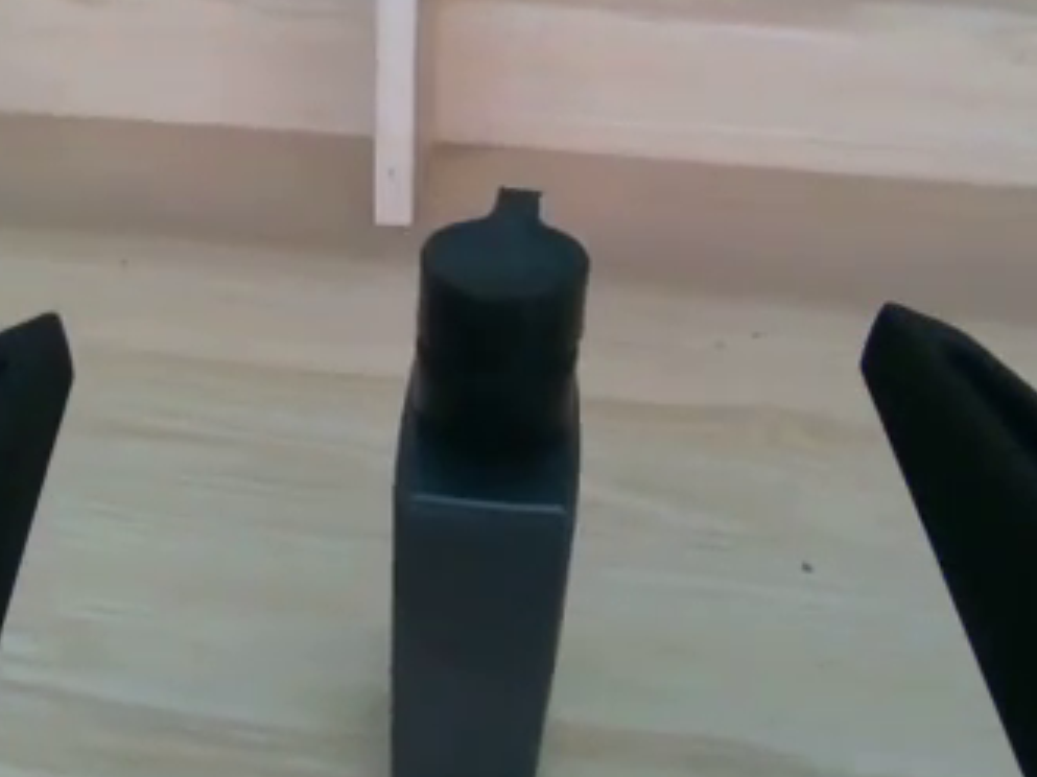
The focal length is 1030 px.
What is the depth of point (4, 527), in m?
0.10
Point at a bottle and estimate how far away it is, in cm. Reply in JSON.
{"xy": [487, 606], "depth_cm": 19.8}
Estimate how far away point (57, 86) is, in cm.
59.5
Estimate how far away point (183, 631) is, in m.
0.29
